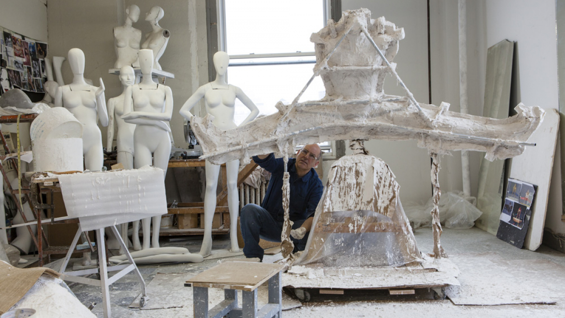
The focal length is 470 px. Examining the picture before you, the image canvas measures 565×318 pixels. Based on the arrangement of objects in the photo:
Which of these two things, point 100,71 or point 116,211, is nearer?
point 116,211

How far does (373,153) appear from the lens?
22.0 feet

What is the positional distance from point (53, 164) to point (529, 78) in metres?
4.76

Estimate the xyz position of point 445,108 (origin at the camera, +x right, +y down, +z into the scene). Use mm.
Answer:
(1189, -368, 3416)

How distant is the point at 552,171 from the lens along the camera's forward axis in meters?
4.70

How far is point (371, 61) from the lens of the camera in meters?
3.45

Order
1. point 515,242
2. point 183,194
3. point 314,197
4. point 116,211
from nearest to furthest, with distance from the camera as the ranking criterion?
1. point 116,211
2. point 314,197
3. point 515,242
4. point 183,194

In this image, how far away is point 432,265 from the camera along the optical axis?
3.41 m

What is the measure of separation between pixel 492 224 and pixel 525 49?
6.66ft

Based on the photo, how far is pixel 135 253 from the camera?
14.9 feet

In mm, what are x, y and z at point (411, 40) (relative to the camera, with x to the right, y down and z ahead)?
(1840, -1683, 6656)

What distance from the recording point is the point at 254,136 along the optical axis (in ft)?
11.3

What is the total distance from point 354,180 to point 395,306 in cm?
97

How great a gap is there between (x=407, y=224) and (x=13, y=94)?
13.8 ft

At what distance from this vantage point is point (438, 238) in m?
3.51

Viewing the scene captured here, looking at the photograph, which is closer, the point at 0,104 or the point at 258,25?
the point at 0,104

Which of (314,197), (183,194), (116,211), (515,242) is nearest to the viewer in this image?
(116,211)

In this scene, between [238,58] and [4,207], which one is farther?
[238,58]

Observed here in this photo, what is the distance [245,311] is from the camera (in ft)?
8.17

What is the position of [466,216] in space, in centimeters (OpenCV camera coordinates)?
(232, 72, 589)

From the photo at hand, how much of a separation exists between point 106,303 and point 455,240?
3755mm

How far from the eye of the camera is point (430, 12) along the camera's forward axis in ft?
21.9

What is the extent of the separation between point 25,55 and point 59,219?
3.86 meters
